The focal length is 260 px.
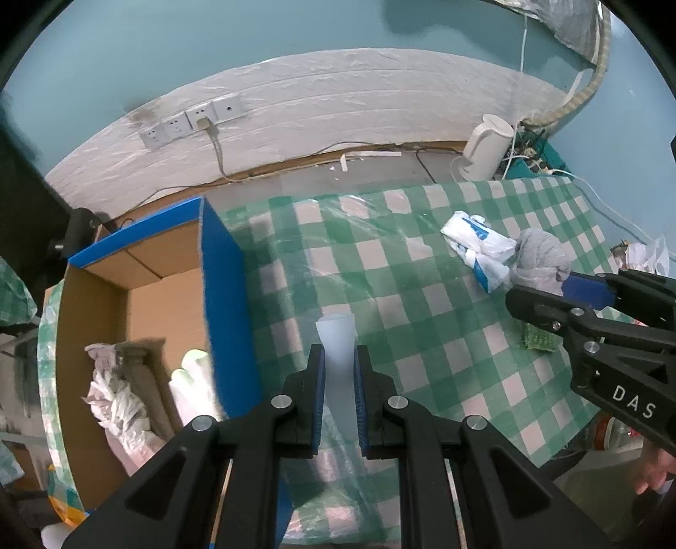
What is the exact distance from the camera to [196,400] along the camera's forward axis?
0.23 m

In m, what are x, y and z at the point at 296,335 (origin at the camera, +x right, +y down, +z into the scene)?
(-0.039, 0.050, 0.254)

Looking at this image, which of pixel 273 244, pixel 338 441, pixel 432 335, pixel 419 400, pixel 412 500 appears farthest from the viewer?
pixel 273 244

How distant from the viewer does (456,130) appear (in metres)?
0.79

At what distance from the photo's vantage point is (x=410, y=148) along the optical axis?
85.6 centimetres

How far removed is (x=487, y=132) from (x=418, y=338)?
73.5 centimetres

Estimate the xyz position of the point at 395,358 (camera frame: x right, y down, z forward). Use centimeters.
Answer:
(6.1, 7.5, 25.1)

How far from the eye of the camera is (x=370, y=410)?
0.08 meters

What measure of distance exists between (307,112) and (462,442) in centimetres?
83.0

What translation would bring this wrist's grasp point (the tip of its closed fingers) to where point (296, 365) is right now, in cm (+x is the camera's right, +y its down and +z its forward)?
(-3.9, 4.5, 11.4)

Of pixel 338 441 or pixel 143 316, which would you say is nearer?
pixel 338 441

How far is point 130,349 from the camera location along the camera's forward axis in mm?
212

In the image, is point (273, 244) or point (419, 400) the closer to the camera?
point (419, 400)

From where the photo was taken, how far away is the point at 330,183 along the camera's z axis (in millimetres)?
814

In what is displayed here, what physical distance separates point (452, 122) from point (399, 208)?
2.486 ft

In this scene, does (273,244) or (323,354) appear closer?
(323,354)

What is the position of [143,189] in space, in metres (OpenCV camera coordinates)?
(-0.708, -0.351, 0.713)

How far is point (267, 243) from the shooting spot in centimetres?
29.5

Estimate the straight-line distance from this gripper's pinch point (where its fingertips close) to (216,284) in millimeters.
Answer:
118

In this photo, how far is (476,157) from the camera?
27.82 inches

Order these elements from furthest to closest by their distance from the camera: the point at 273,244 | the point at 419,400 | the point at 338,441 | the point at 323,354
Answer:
the point at 273,244
the point at 419,400
the point at 338,441
the point at 323,354

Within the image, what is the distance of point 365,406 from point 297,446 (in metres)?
0.03

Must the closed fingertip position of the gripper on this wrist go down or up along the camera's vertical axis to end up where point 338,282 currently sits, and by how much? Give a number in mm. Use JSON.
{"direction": "up", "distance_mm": 37}

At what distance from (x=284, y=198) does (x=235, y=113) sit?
530 millimetres

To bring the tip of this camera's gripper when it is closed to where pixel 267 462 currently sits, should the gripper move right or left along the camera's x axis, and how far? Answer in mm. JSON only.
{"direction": "left", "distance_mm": 17}

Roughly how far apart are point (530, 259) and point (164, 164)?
0.96m

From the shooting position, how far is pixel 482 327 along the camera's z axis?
0.892 ft
